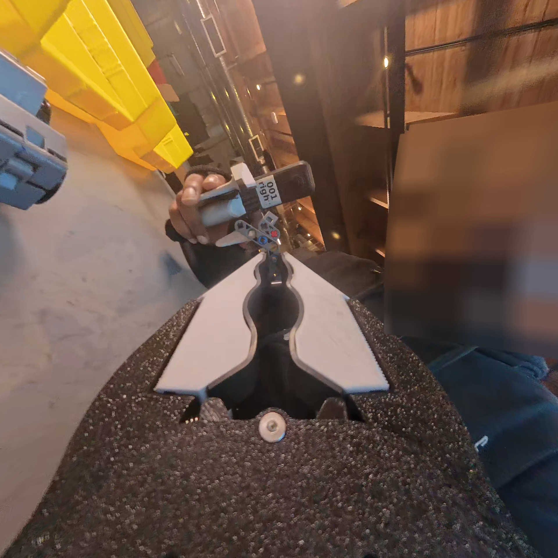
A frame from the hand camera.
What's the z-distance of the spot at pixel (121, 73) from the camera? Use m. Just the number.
0.31
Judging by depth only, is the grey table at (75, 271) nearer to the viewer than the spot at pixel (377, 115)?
yes
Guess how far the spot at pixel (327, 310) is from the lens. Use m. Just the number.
0.09
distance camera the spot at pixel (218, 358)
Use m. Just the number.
0.07
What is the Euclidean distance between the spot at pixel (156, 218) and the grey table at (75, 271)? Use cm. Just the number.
25
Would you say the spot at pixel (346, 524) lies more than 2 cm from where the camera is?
yes
